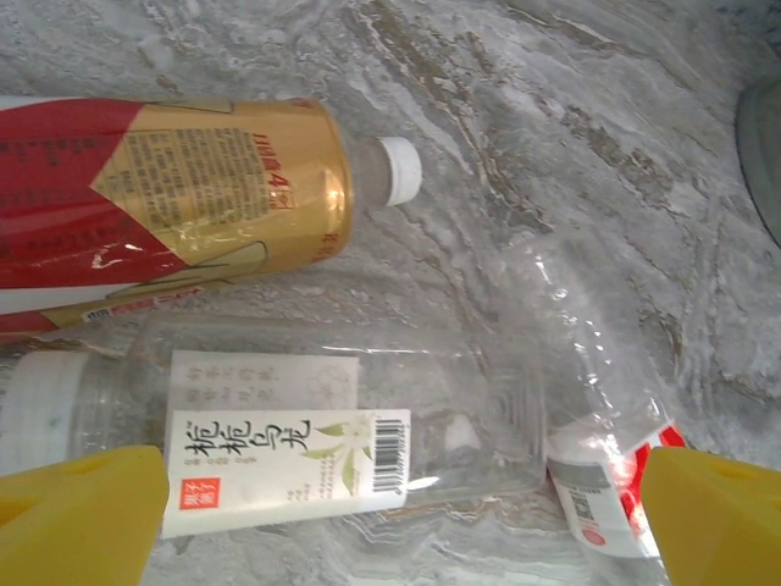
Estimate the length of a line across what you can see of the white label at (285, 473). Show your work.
Actual span ≈ 3.6 cm
Edge pixels: (285, 410), (285, 521)
Span in pixels = 521 − 410 = 111 px
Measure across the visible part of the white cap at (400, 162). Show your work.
Actual span ≈ 2.7 cm
Edge pixels: (398, 137), (405, 202)
Span in pixels = √((405 − 398)² + (202 − 137)²) = 65 px
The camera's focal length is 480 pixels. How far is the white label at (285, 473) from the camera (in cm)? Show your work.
Depth = focal length × actual span ÷ span in pixels = 480 × 3.6 ÷ 111 = 15.6 cm
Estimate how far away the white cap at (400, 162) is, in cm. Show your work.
Depth = focal length × actual span ÷ span in pixels = 480 × 2.7 ÷ 65 = 19.9 cm
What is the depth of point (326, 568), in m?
0.201
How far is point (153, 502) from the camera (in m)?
0.090
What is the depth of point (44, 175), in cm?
12.5
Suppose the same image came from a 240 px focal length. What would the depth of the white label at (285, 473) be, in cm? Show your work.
Depth = focal length × actual span ÷ span in pixels = 240 × 3.6 ÷ 111 = 7.8 cm
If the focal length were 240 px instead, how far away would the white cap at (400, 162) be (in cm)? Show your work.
Depth = focal length × actual span ÷ span in pixels = 240 × 2.7 ÷ 65 = 10.0 cm
